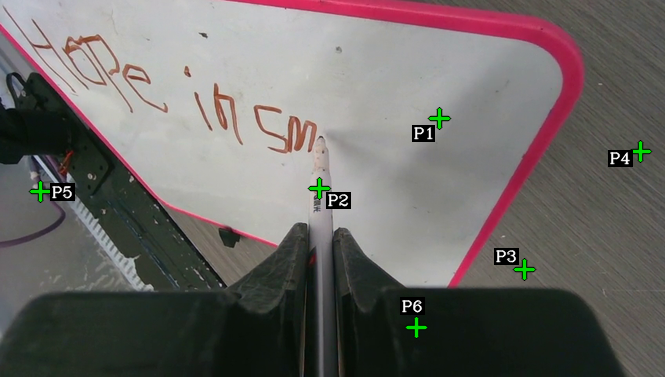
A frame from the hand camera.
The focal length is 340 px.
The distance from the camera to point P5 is 53.4 cm.
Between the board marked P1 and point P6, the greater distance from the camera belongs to the board marked P1.
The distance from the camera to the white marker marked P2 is 15.0 cm.
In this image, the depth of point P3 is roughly 32.2 cm.
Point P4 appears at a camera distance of 28.2 cm.
